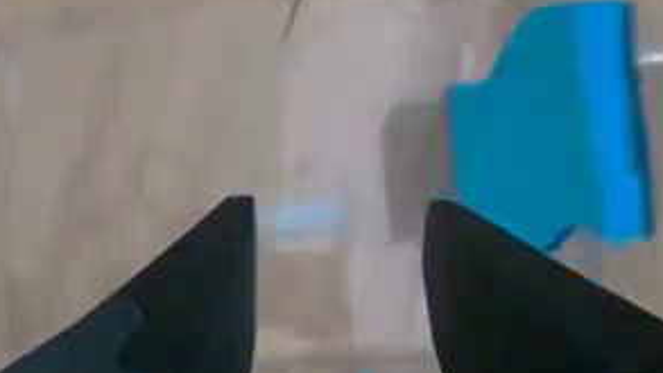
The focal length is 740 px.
Operator: distance from camera to the surface at (573, 53)?
Robot: ~0.203 m
Operator: How far away from the viewer does the surface at (35, 7) sit?
Robot: ~0.274 m
Operator: How far away from the viewer does the surface at (28, 285) sit?
Robot: ~0.266 m
Operator: The surface at (71, 118) is how far from the camera?
Robot: ~0.273 m
